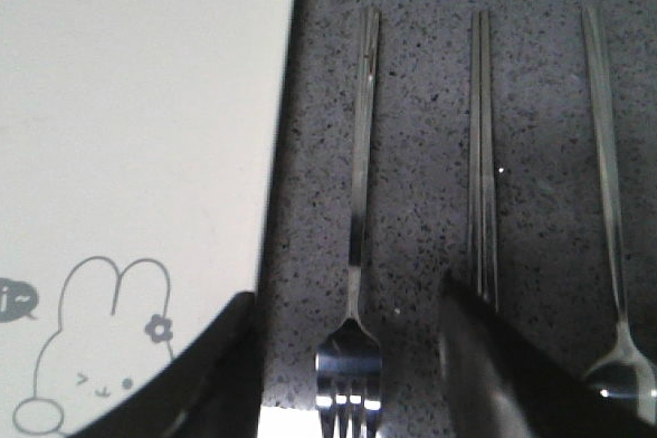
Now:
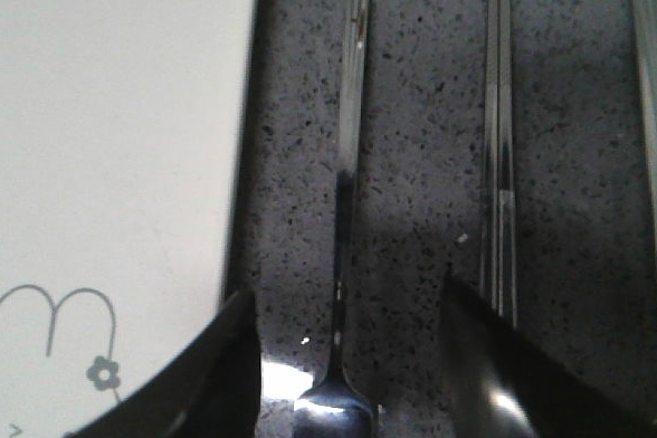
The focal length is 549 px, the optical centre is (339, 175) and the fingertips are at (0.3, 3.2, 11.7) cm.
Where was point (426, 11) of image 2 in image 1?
[423, 39]
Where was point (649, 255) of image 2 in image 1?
[603, 228]
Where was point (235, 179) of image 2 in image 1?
[270, 172]
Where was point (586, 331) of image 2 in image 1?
[554, 291]
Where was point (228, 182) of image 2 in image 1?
[265, 171]
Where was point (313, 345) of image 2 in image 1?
[332, 304]
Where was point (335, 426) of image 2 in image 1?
[351, 366]
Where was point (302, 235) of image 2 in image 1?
[323, 215]
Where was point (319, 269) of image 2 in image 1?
[337, 242]
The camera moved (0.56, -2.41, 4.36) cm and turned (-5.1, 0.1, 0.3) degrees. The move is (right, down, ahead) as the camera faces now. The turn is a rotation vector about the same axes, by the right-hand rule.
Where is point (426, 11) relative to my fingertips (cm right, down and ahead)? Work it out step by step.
Match in image 1: (423, 39)
Lens distortion: small
Corrected for the turn = (423, 39) rotated by (5.1, -0.1, -0.3) degrees = (423, -15)
Disparity in y = -15 − 11 = -26 px
Pixels from centre = -15 − 175 = -190 px
Depth = (focal length × move down − pixels from centre × move ahead) ÷ disparity = (549 × (-2.41) − (-190) × 4.36) ÷ (-26) = (-1323.09 − (-828.4)) ÷ (-26) = -494.69 ÷ (-26) = 19.0 cm
Right of the camera = (x − centre x) × depth ÷ focal length = (426 − 339) × 19.0 ÷ 549 = 3.0 cm
Down from the camera = (y − centre y) × depth ÷ focal length = (11 − 175) × 19.0 ÷ 549 = -5.7 cm
From the fingertips = (right, down, depth) − fingertips = (3.0, -5.7, 19.0) − (0.3, 3.2, 11.7) = (2.7, -8.9, 7.3) cm
Would the fingertips close on that exact spot? no
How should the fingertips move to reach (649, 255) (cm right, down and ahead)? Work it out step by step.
Match in image 1: (603, 228)
Lens distortion: small
Corrected for the turn = (603, 228) rotated by (5.1, -0.1, -0.3) degrees = (601, 178)
Disparity in y = 178 − 255 = -77 px
Pixels from centre = 178 − 175 = 3 px
Depth = (focal length × move down − pixels from centre × move ahead) ÷ disparity = (549 × (-2.41) − 3 × 4.36) ÷ (-77) = (-1323.09 − 13.08) ÷ (-77) = -1336.17 ÷ (-77) = 17.4 cm
Right of the camera = (x − centre x) × depth ÷ focal length = (649 − 339) × 17.4 ÷ 549 = 9.8 cm
Down from the camera = (y − centre y) × depth ÷ focal length = (255 − 175) × 17.4 ÷ 549 = 2.5 cm
From the fingertips = (right, down, depth) − fingertips = (9.8, 2.5, 17.4) − (0.3, 3.2, 11.7) = (9.5, -0.7, 5.7) cm
Would the fingertips close on that exact spot? no
